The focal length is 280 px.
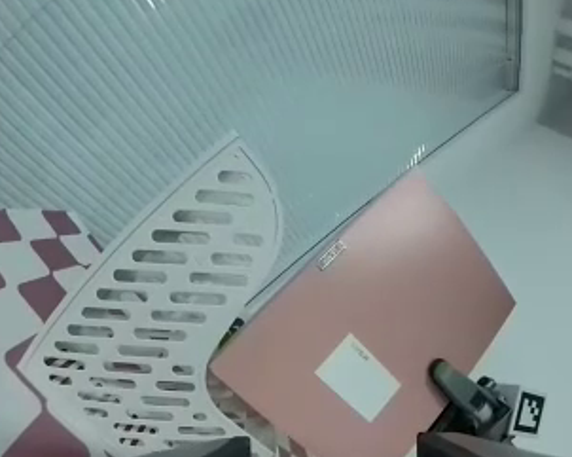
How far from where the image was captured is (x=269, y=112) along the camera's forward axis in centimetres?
71.7

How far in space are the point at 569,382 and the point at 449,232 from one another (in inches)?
30.10

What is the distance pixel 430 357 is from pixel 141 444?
32.9 cm

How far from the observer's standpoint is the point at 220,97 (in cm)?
65.0

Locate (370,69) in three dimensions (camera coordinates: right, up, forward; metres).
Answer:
(0.219, 0.457, 0.771)

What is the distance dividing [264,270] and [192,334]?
0.277 ft

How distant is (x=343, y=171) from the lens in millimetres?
903

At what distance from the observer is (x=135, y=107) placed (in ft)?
1.89

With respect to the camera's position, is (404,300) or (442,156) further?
(442,156)

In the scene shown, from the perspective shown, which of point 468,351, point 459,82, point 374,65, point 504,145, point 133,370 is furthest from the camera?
point 504,145

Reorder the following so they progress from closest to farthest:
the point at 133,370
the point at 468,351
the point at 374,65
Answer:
the point at 133,370 < the point at 468,351 < the point at 374,65

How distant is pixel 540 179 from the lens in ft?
3.31

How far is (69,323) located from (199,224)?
151 millimetres

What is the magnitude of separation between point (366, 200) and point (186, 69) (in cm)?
68.3

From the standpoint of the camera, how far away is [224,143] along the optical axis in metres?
0.24

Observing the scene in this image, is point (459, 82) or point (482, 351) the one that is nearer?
point (482, 351)

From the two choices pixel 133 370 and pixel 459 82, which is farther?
pixel 459 82

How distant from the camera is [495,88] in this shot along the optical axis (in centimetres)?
103.3

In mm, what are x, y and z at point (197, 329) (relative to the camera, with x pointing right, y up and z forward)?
(-78, -83, 234)

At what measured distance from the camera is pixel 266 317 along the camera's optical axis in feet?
0.84

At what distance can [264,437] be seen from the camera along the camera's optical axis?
24.0cm

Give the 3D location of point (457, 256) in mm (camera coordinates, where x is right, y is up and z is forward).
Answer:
(207, -27, 309)

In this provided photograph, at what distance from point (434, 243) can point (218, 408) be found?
29.5 centimetres
